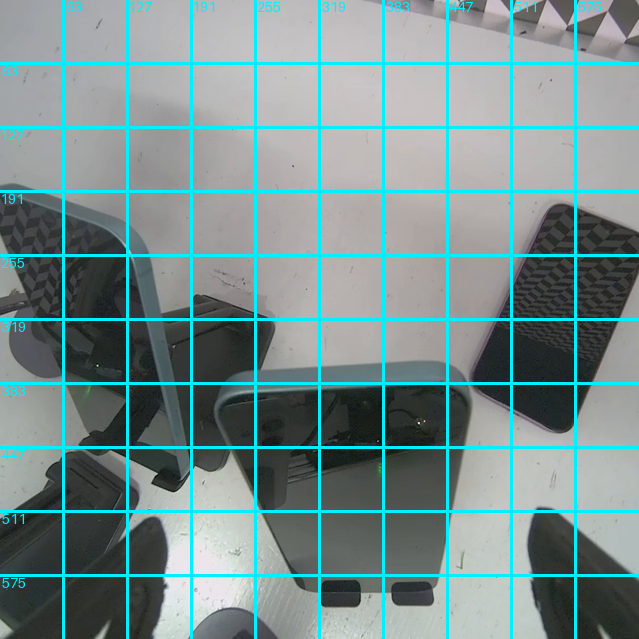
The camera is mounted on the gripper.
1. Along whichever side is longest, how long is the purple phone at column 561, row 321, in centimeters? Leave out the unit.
15.0
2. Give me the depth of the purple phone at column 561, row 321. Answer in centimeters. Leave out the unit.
24.9
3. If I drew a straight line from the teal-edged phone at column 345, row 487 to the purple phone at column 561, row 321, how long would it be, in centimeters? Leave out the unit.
21.1
